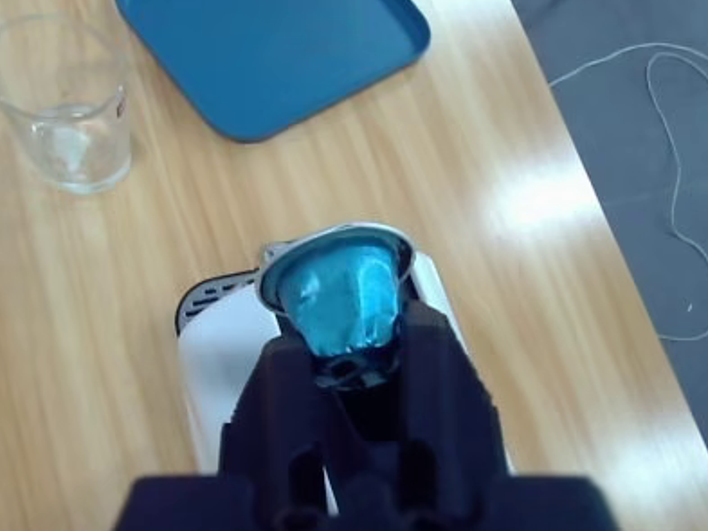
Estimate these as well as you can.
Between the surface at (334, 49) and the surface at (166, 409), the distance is 33.8 centimeters.
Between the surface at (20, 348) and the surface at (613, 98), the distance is 190.0 centimeters.
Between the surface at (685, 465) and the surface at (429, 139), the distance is 36.5 centimeters.
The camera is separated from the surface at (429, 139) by 49.9 centimeters.
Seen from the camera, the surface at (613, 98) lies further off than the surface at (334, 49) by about 130.9 centimeters.
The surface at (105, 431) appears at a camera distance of 32.4 centimeters.
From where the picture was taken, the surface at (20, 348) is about 33.0 centimeters away.
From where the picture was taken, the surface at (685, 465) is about 44.3 centimeters away.
